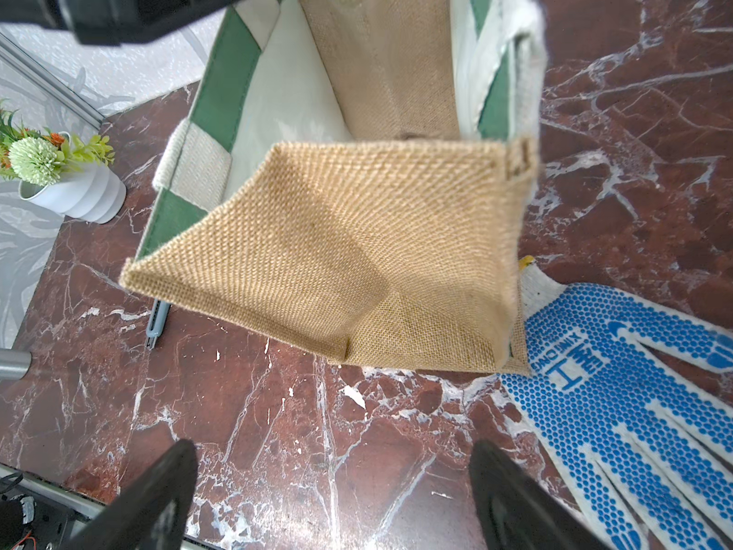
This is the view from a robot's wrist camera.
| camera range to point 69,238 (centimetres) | 57.7 |
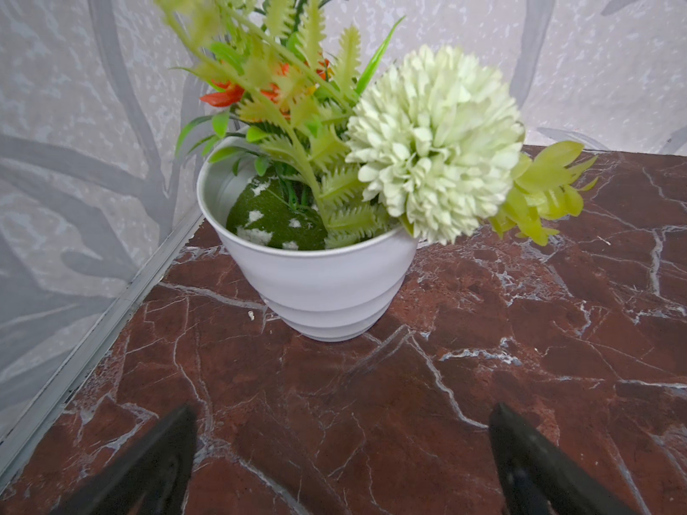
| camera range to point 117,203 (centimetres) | 30.1 |
